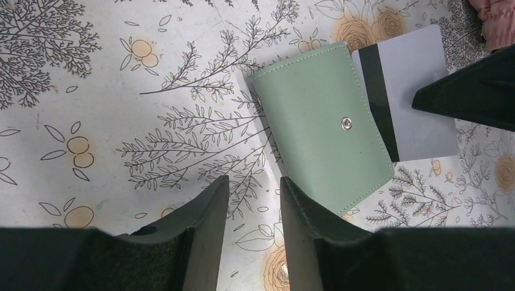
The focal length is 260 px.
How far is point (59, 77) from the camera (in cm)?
12.9
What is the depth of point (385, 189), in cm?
20.6
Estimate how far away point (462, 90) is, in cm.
15.7
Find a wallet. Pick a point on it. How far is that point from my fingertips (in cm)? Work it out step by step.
Where the fingertips would meet: pixel (255, 181), depth ~ 14.9 cm
Wallet: pixel (338, 167), depth ~ 16.9 cm
Forward = object depth - fingertip depth = 16.9 - 14.9 = 2.0 cm
Right of the fingertips ~ 5.4 cm
Down from the fingertips ~ -0.7 cm
Straight-line distance = sqrt(forward**2 + right**2 + down**2) = sqrt(2.0**2 + 5.4**2 + (-0.7)**2) = 5.8 cm
